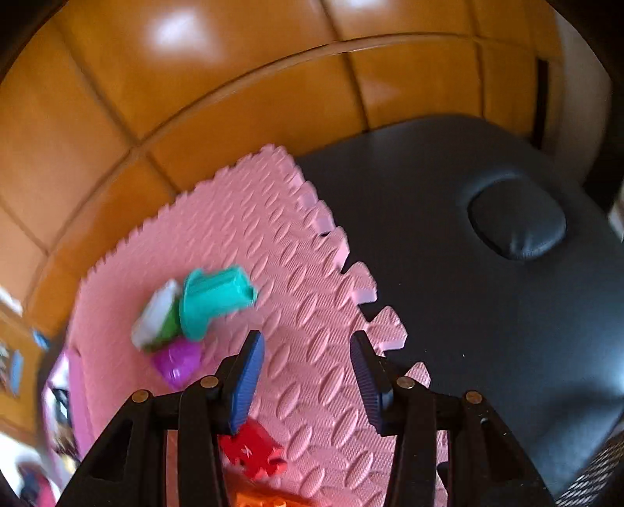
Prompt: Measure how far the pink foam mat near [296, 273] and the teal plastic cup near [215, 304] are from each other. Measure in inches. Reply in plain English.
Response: Straight-line distance, the pink foam mat near [296, 273] to the teal plastic cup near [215, 304]: 2.9 in.

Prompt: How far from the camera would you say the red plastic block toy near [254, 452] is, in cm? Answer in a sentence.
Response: The z-distance from the camera to the red plastic block toy near [254, 452] is 11.8 cm.

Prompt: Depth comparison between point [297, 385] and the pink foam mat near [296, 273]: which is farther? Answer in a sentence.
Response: Of point [297, 385] and the pink foam mat near [296, 273], the one sitting further away is the pink foam mat near [296, 273].

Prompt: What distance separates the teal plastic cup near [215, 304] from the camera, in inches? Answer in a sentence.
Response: The camera is separated from the teal plastic cup near [215, 304] by 7.1 in.

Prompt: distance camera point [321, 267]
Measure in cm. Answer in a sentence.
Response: In this image, the depth of point [321, 267] is roughly 20.2 cm.

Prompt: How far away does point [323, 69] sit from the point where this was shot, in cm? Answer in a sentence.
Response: Relative to the camera, point [323, 69] sits at a depth of 29.5 cm.

